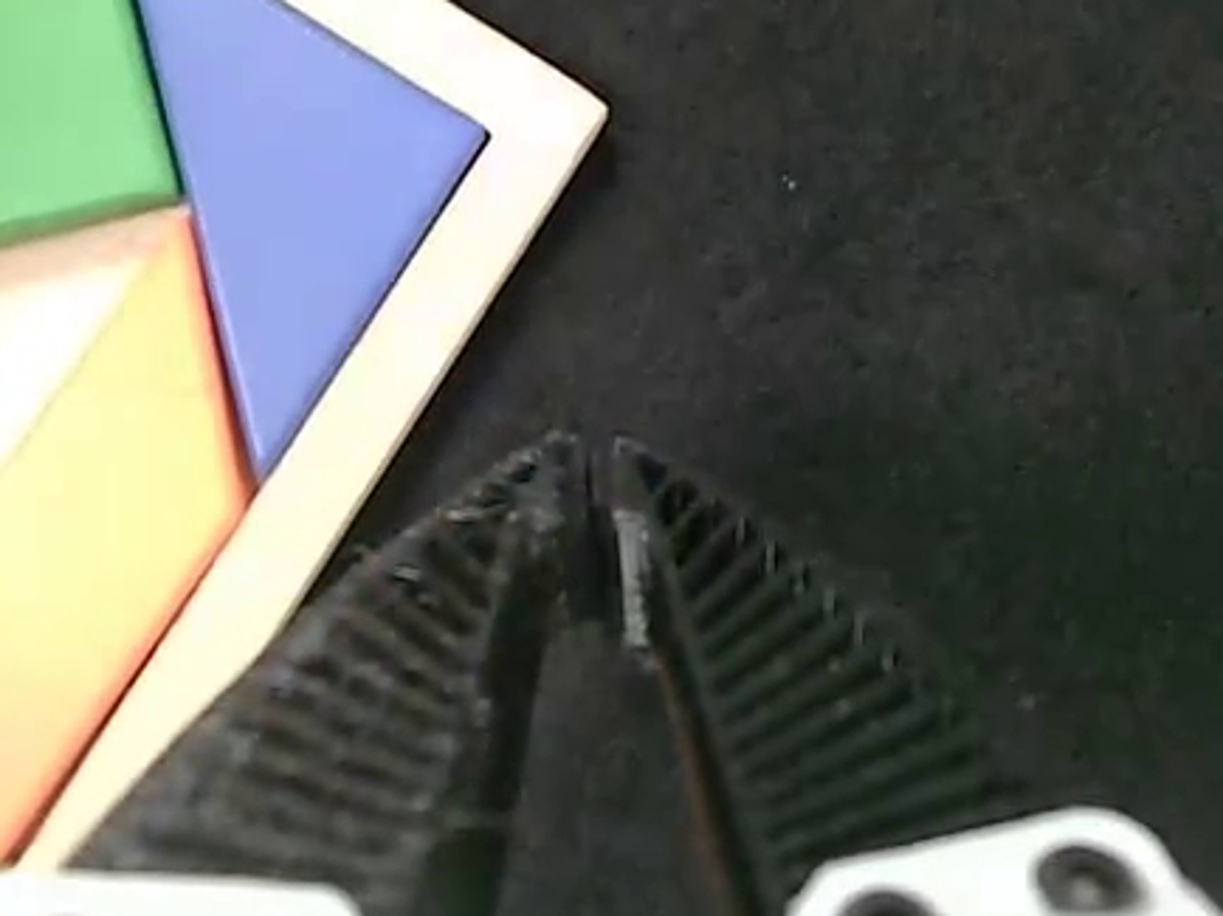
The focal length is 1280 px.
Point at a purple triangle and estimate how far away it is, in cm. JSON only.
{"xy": [291, 190], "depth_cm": 15.1}
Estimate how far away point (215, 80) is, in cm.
15.1
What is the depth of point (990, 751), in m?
0.09
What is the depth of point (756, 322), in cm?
16.0
